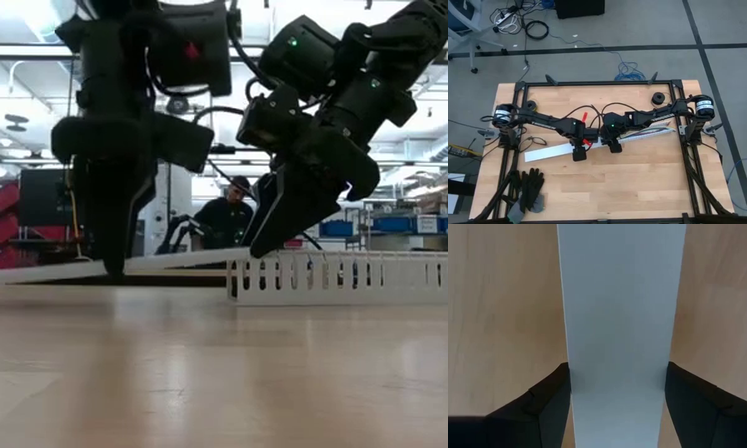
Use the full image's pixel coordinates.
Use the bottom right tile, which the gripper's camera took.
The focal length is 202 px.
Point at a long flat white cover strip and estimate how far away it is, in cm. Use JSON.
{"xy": [620, 317], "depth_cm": 8.7}
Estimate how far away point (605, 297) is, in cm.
8.4
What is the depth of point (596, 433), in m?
0.110
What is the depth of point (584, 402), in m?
0.102
